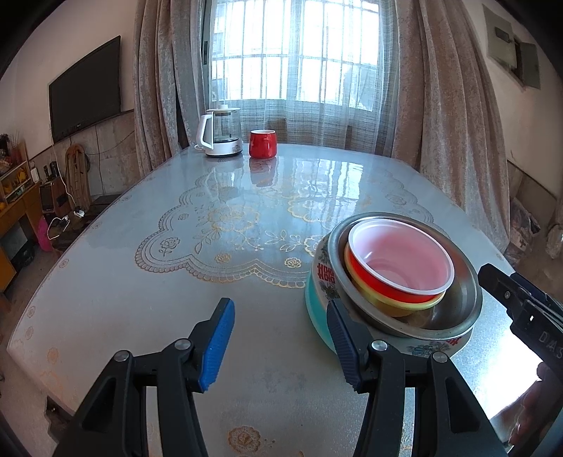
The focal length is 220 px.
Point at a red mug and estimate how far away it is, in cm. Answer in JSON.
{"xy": [262, 144], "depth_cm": 60.4}
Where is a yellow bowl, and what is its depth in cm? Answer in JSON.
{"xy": [394, 307], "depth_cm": 15.2}
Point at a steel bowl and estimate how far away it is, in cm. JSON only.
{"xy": [457, 316], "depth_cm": 14.9}
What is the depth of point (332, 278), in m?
0.204
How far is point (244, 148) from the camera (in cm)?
76.6
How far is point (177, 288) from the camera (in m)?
0.237
